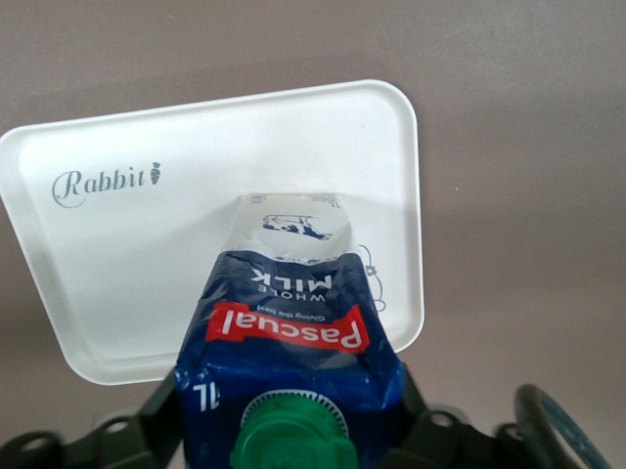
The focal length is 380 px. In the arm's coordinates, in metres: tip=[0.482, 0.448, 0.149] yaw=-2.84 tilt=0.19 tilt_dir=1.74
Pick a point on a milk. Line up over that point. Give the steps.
Milk: pixel (291, 353)
Going straight down, the gripper lands at: (304, 255)
Offset right in the picture ≈ 0.005 m (as if seen from straight overhead; perspective puts the point's pixel left of the landing spot)
Offset up in the picture ≈ 0.039 m (as if seen from straight overhead; perspective puts the point's pixel below the landing spot)
Picture right, in the arm's axes = (cos(yaw), sin(yaw)) = (cos(-2.84), sin(-2.84)) = (-0.955, -0.297)
Picture up, in the arm's axes = (-sin(yaw), cos(yaw)) = (0.297, -0.955)
Move = offset right × picture right + offset up × picture up = 0.005 × (-0.955, -0.297) + 0.039 × (0.297, -0.955) = (0.007, -0.039) m
Goal = tip + move = (0.482, 0.448) + (0.007, -0.039) = (0.489, 0.409) m
Distance to move = √(0.007² + (-0.039)²) = 0.040 m
Lined up before moving (within 0.02 m)? 0.040 ≥ 0.02, so no
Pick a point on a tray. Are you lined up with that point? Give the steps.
Tray: pixel (128, 254)
Going straight down, the gripper lands at: (304, 255)
Offset right in the picture ≈ -0.138 m
Offset up in the picture ≈ 0.005 m
Picture right, in the arm's axes = (cos(yaw), sin(yaw)) = (cos(-2.84), sin(-2.84)) = (-0.955, -0.297)
Picture up, in the arm's axes = (-sin(yaw), cos(yaw)) = (0.297, -0.955)
Move = offset right × picture right + offset up × picture up = -0.138 × (-0.955, -0.297) + 0.005 × (0.297, -0.955) = (0.133, 0.036) m
Goal = tip + move = (0.482, 0.448) + (0.133, 0.036) = (0.615, 0.484) m
Distance to move = √(0.133² + 0.036²) = 0.138 m
Lined up (within 0.02 m)? 0.138 ≥ 0.02, so no
